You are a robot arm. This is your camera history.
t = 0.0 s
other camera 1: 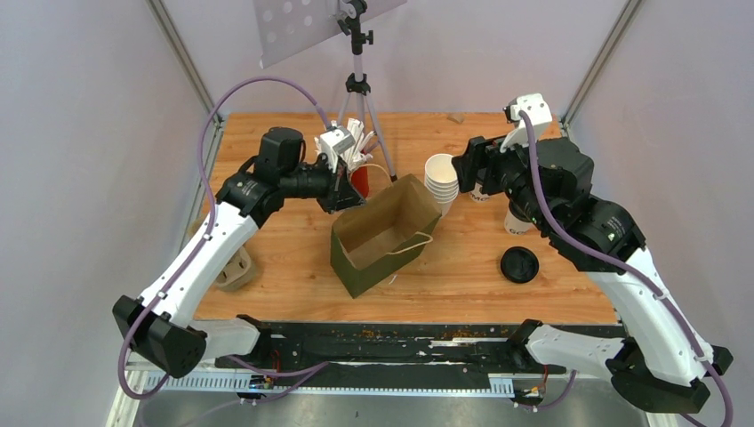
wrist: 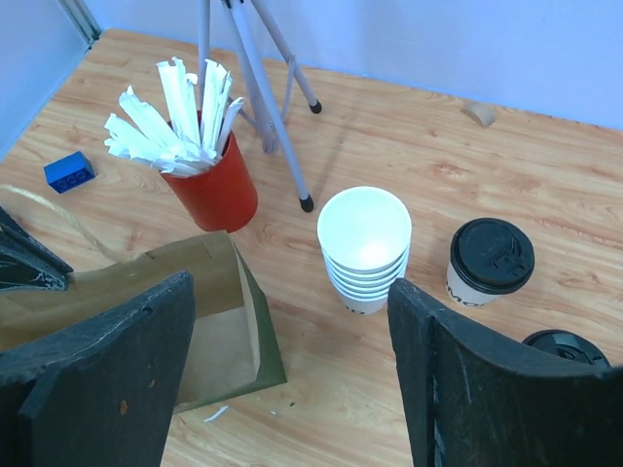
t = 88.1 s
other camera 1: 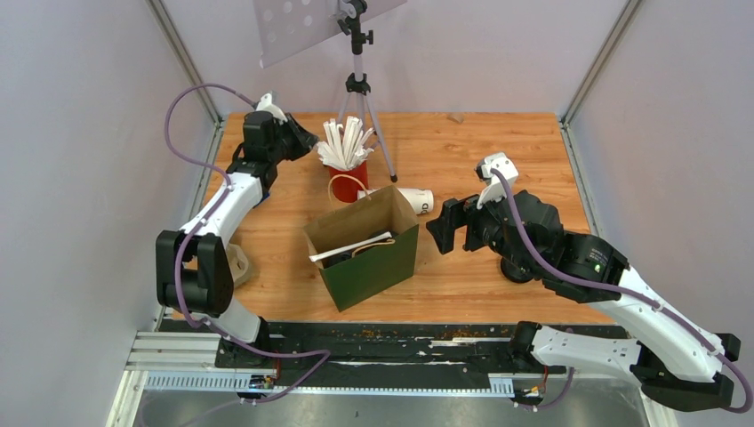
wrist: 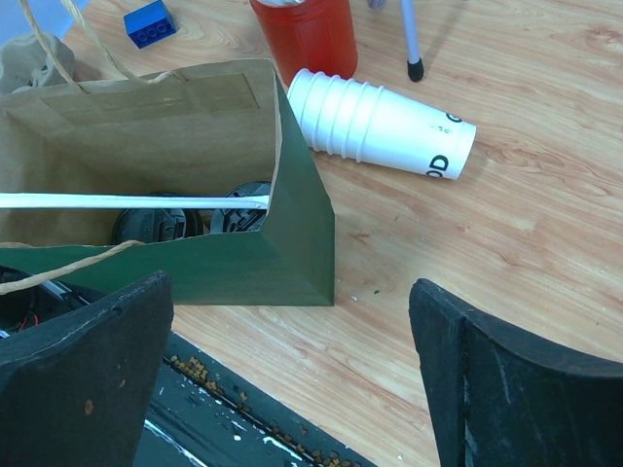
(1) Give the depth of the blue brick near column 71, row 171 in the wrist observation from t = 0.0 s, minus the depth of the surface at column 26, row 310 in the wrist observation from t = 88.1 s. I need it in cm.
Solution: 15 centimeters
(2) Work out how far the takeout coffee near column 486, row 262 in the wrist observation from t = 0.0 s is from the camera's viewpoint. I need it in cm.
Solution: 45 centimeters
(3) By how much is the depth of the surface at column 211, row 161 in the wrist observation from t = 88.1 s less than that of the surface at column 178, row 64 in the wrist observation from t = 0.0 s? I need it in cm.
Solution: 12 centimeters
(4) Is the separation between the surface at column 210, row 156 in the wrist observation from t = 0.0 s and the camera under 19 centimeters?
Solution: No
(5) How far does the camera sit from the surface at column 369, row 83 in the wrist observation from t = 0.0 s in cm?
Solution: 74 centimeters
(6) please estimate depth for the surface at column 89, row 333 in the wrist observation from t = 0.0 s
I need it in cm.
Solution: 9 centimeters
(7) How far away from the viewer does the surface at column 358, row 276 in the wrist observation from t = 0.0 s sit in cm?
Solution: 40 centimeters
